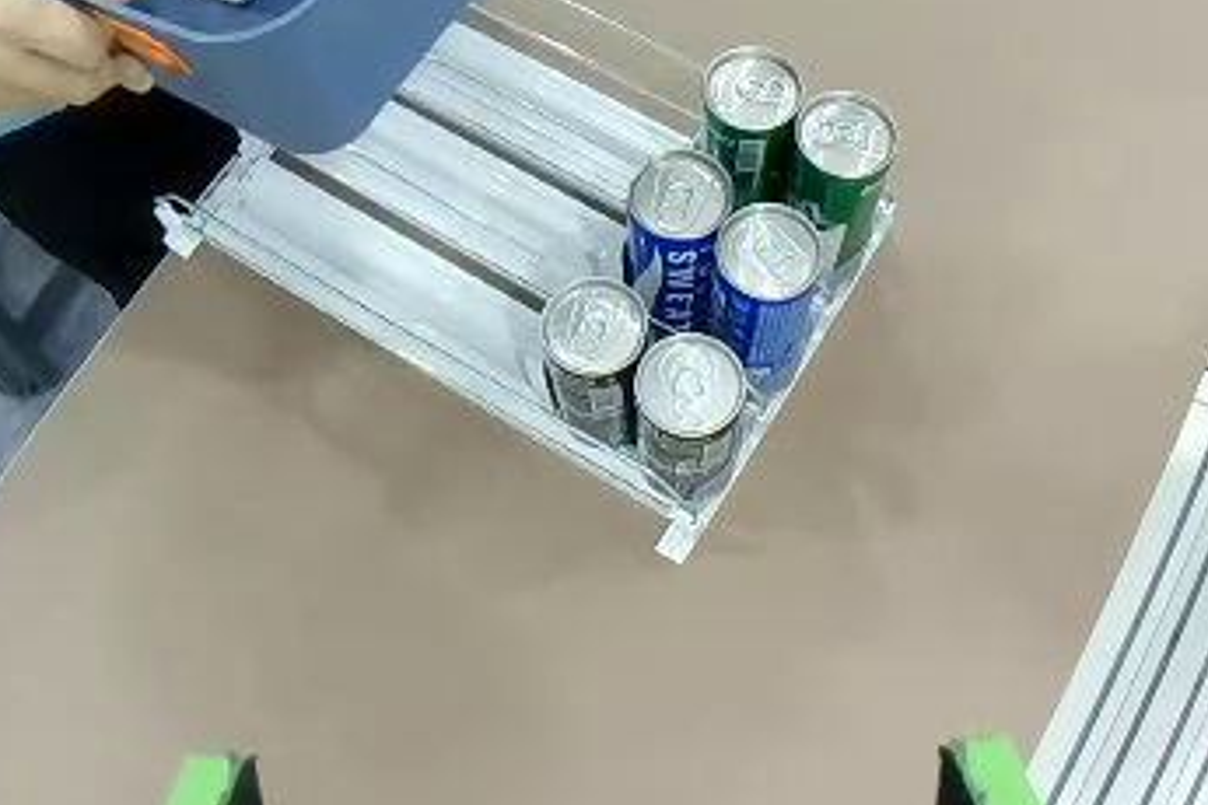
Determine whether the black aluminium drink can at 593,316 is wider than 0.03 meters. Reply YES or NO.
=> YES
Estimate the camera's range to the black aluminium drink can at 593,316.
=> Close to 60.2 centimeters.
